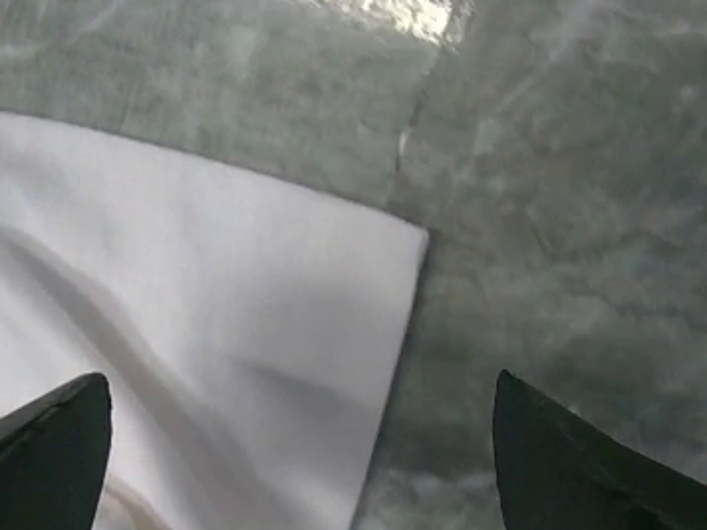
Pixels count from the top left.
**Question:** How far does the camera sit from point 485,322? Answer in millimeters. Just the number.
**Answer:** 165

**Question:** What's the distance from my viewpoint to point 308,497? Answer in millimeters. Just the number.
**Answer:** 182

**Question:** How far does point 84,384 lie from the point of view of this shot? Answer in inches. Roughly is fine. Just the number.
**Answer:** 5

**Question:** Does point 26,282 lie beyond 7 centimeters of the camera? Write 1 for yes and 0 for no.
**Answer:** 1

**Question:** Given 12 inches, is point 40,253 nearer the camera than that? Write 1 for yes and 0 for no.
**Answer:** 1

